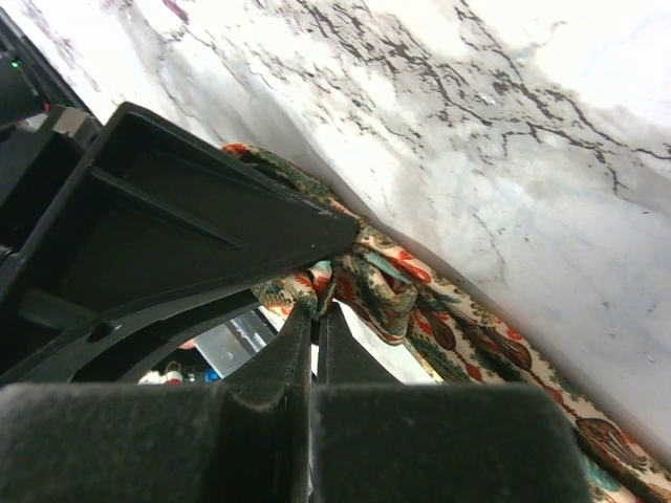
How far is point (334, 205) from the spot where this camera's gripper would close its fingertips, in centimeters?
3.7

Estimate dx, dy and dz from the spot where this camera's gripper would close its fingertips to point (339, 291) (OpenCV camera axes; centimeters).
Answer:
(0.6, -0.6, 0.0)

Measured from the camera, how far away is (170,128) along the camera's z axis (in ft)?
0.406

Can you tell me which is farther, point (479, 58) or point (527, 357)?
point (527, 357)

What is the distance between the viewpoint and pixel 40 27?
1.099 feet

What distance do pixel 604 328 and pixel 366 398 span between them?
0.093m

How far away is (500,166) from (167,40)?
0.163 meters

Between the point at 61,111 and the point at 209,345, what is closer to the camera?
the point at 61,111

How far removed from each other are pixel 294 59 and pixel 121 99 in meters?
0.212

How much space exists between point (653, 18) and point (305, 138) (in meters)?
0.105

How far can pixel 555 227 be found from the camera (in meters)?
0.095

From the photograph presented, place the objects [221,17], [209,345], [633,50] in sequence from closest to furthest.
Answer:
[633,50], [221,17], [209,345]

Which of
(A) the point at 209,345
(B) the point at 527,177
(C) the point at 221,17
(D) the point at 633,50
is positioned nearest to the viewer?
(D) the point at 633,50

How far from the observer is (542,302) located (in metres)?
0.110

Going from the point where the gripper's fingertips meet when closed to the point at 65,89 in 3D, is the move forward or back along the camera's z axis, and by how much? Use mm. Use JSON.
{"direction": "forward", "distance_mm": 252}

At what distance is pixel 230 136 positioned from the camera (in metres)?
0.192

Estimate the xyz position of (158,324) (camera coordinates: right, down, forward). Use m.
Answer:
(-0.067, 0.027, 0.154)

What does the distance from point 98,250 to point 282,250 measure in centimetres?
5.4

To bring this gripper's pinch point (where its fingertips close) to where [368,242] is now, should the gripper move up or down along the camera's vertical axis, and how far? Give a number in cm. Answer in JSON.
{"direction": "up", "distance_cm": 2.3}

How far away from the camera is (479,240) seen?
0.114 metres

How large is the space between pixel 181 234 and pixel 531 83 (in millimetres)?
101

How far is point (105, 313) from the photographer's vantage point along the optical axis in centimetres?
10.7

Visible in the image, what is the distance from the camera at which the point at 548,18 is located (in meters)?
0.072

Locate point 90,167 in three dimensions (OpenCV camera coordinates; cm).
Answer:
(-6.9, -2.4, 11.3)

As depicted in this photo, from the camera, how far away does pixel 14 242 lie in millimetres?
116

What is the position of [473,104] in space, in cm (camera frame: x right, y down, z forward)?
(3.0, -3.4, 9.2)

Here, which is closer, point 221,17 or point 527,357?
point 527,357
